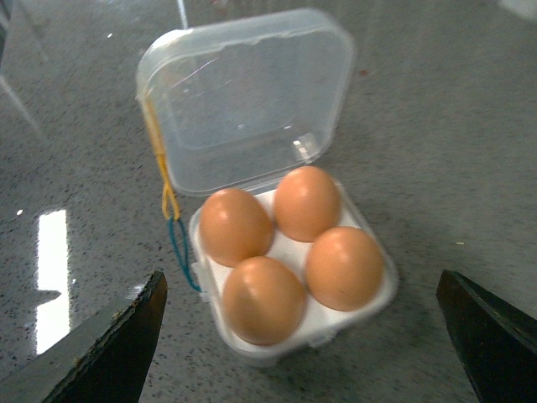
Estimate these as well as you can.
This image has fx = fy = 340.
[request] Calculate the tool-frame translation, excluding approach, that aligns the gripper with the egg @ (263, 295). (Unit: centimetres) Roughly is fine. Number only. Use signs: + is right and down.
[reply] [-1, 4]
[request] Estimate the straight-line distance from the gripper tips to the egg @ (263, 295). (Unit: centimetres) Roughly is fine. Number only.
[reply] 6
